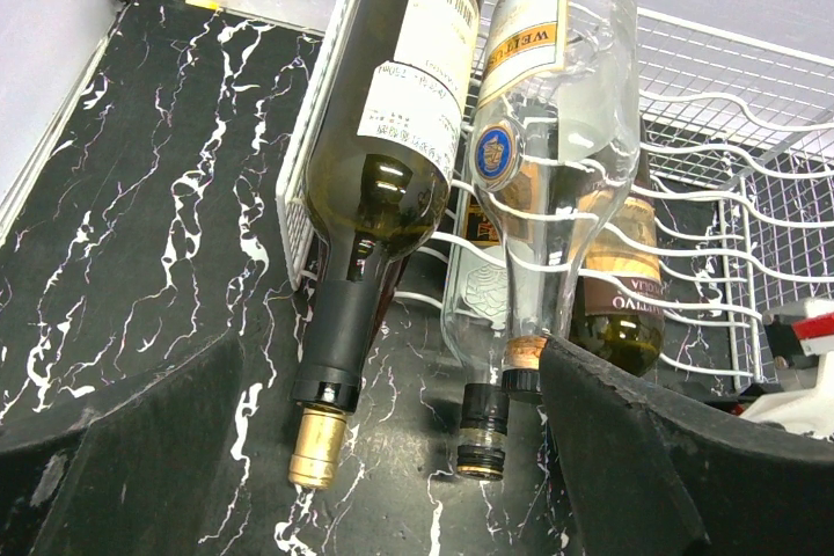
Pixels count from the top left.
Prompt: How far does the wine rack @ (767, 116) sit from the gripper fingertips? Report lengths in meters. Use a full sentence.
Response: Distance from the claw tips to the wine rack @ (767, 116) is estimated at 0.410 meters.

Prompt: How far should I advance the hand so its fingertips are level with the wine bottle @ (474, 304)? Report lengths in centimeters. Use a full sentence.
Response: The approach depth from the fingertips to the wine bottle @ (474, 304) is about 11.2 centimeters.

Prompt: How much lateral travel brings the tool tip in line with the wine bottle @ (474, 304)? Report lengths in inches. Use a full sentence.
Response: Laterally, the wine bottle @ (474, 304) lies away from the gripper tips by 2.1 inches right.

